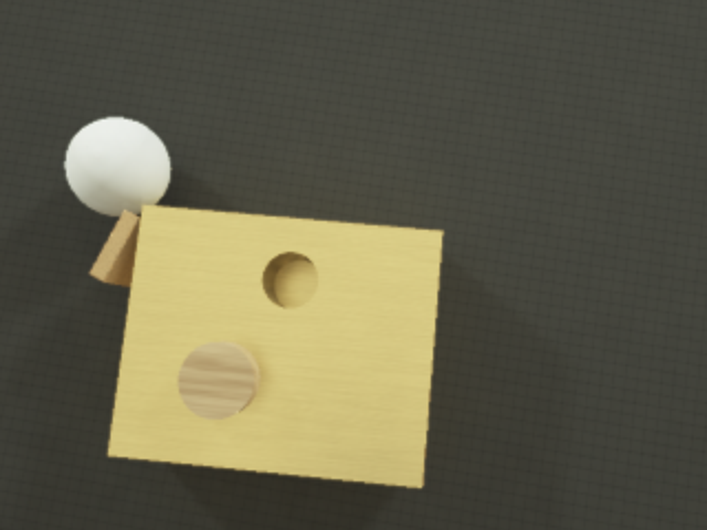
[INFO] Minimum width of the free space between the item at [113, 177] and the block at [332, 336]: 0.009 meters
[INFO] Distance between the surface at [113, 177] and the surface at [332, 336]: 0.172 meters
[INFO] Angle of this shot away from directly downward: 7°
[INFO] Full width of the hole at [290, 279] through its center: 0.035 meters
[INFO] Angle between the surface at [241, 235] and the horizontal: 0°
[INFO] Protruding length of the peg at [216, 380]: 0.018 meters
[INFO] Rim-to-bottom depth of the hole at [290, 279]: 0.043 meters
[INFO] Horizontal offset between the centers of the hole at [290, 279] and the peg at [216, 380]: 0.072 meters
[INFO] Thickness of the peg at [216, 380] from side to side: 0.045 meters
